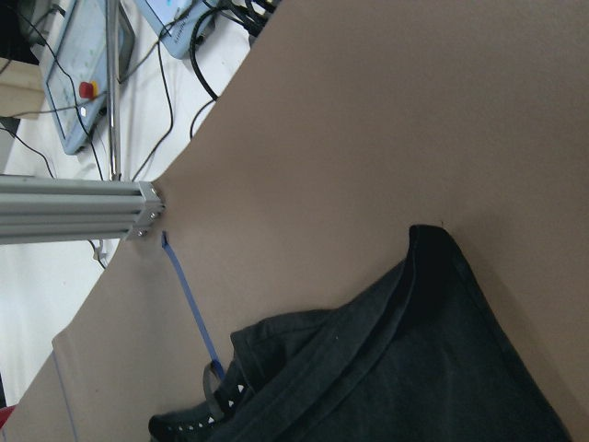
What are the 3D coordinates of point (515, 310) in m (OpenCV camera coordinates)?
(0.118, 0.049, 0.229)

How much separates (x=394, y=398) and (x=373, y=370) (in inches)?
0.81

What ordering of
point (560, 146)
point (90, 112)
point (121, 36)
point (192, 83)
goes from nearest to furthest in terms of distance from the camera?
point (560, 146), point (192, 83), point (121, 36), point (90, 112)

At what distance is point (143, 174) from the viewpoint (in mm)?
689

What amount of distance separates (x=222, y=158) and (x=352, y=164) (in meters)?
0.142

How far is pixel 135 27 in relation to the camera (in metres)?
0.700

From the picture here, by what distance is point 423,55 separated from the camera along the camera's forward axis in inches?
10.16

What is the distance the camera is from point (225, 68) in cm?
54.3

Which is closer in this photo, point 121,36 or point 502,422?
point 502,422

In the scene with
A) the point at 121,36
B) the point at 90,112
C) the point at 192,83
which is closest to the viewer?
the point at 192,83

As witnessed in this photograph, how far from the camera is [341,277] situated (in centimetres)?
30.2

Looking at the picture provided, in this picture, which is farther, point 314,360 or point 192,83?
point 192,83

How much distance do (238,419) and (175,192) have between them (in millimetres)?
222

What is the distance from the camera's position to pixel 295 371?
317 mm

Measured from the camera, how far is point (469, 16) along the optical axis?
0.240 meters

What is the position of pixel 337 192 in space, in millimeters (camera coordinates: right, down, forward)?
(30, -19, 303)

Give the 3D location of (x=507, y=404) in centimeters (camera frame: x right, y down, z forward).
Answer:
(11.1, 9.7, 22.3)

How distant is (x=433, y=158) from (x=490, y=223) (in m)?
0.050

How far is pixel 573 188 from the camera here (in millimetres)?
208

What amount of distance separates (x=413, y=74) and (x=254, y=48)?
15.2 centimetres

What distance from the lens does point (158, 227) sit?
455mm

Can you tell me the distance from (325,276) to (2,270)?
1.295 meters

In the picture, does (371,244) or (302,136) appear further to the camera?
(302,136)
